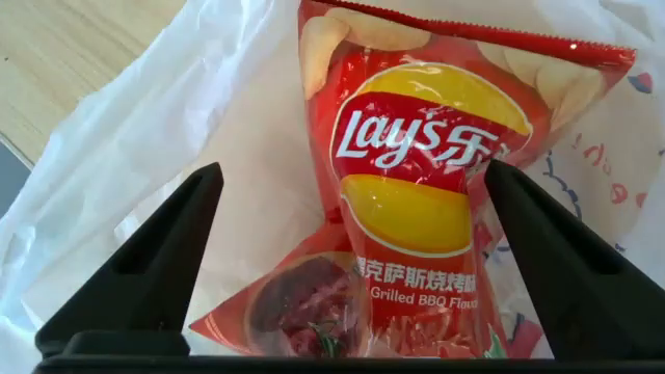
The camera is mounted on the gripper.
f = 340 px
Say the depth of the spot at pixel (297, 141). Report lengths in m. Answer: About 0.186 meters.
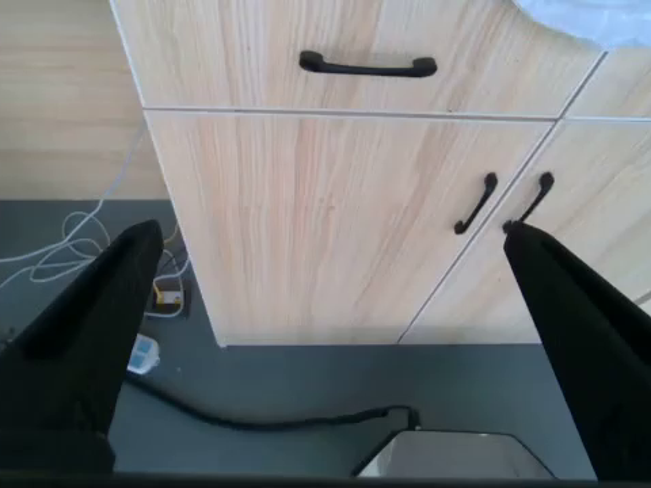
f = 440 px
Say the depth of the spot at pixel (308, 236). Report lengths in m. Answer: About 0.652 meters.
